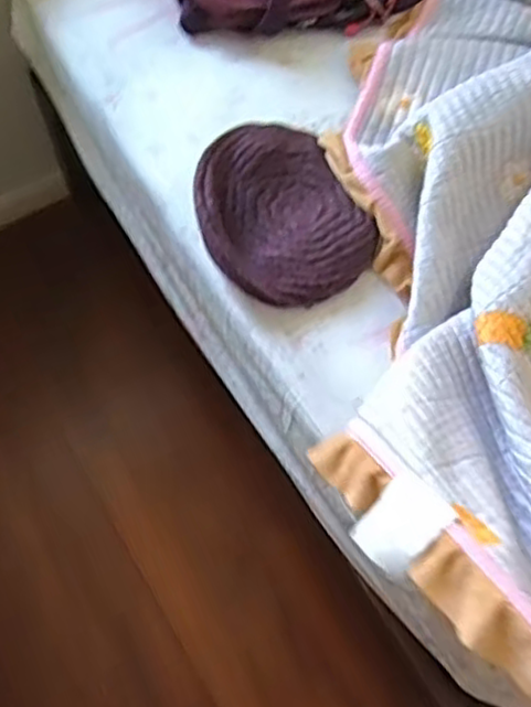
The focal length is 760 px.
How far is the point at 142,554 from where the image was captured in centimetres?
136.6

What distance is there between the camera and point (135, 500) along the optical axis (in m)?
1.401

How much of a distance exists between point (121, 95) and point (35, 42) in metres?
0.240

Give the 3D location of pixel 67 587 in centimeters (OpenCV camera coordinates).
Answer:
(-33.5, 39.7, 130.3)

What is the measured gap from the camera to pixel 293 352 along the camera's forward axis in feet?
2.829

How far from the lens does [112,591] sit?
131.8 centimetres

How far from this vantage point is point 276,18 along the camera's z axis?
101.4 cm

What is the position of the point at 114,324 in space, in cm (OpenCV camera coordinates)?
(-30.5, -5.8, 153.7)

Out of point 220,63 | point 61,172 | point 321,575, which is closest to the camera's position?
point 220,63

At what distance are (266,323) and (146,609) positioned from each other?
0.689 meters

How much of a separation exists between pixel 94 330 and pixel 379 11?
0.835 meters

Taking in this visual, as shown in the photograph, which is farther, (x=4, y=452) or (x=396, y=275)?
(x=4, y=452)

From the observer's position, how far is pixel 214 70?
98.5 centimetres

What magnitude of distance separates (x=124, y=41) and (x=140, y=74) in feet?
0.204

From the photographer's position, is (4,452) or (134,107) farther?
(4,452)

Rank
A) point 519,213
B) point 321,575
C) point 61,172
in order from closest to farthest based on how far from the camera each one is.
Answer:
point 519,213 < point 321,575 < point 61,172

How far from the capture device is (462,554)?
601mm

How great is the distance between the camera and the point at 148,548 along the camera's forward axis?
1372 millimetres

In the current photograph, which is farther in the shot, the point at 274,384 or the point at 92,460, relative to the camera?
the point at 92,460

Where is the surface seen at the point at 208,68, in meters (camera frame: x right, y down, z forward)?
(-0.075, -0.372, 0.987)

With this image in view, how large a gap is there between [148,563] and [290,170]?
2.563ft

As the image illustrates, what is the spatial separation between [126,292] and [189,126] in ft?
2.135

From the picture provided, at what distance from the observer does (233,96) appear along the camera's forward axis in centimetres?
96.2
